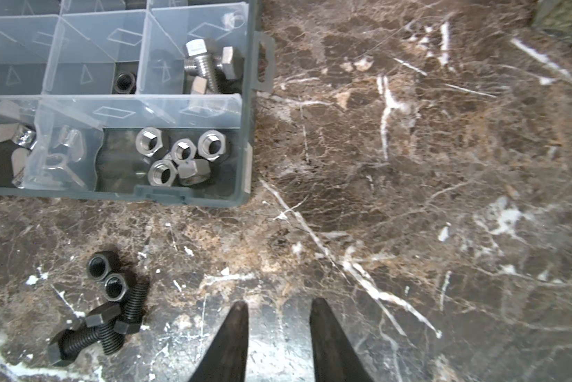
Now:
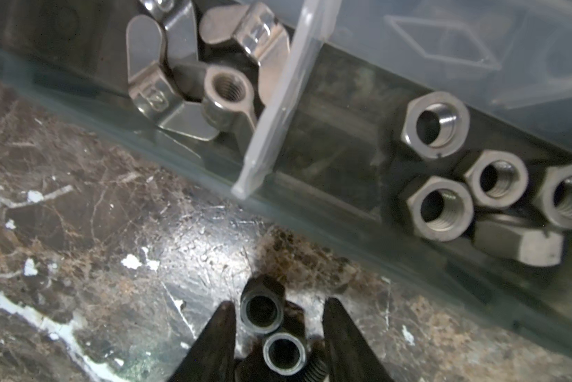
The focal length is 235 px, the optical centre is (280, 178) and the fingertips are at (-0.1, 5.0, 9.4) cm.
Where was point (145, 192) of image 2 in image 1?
[36, 234]
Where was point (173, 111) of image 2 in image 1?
[36, 182]
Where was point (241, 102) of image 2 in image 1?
[58, 164]
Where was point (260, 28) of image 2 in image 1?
[66, 134]
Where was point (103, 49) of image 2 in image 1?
[6, 169]
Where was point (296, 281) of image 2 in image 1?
[123, 247]
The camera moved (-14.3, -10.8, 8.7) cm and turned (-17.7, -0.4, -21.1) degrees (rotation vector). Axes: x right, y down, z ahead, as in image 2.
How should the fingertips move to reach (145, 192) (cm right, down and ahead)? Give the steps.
Same point in image 1: (36, 234)
Lens distortion: small
With the camera's turn undone = (36, 234) rotated by (17.7, 0.4, 21.1) degrees = (41, 69)
Disparity in y = 69 − 192 = -123 px
Pixels from centre = 69 − 178 = -109 px
Depth = (focal length × move down − pixels from centre × move ahead) / disparity = (235 × (-10.8) − (-109) × 8.7) / (-123) = (-2538 − (-948.3)) / (-123) = -1589.7 / (-123) = 12.9 cm
Right of the camera = (x − centre x) × depth / focal length = (145 − 280) × 12.9 / 235 = -7.4 cm
Down from the camera = (y − centre y) × depth / focal length = (192 − 178) × 12.9 / 235 = 0.8 cm
Offset = (right, down, depth) − fingertips = (-7.4, 0.8, 12.9) − (-0.1, 5.0, 9.4) = (-7.3, -4.2, 3.5) cm
Between the fingers? no
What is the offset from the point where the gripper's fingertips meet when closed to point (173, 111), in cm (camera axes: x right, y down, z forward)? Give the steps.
Same point in image 1: (36, 182)
Lens distortion: small
With the camera's turn undone = (36, 182) rotated by (17.7, 0.4, 21.1) degrees = (44, 10)
Disparity in x = 44 − 173 = -129 px
Pixels from centre = 44 − 280 = -236 px
Depth = (focal length × move right − pixels from centre × move ahead) / disparity = (235 × (-14.3) − (-236) × 8.7) / (-129) = (-3360.5 − (-2053.2)) / (-129) = -1307.3 / (-129) = 10.1 cm
Right of the camera ≈ -4.6 cm
Down from the camera ≈ -2.7 cm
Offset = (right, down, depth) − fingertips = (-4.6, -2.7, 10.1) − (-0.1, 5.0, 9.4) = (-4.5, -7.7, 0.7) cm
Between the fingers? no
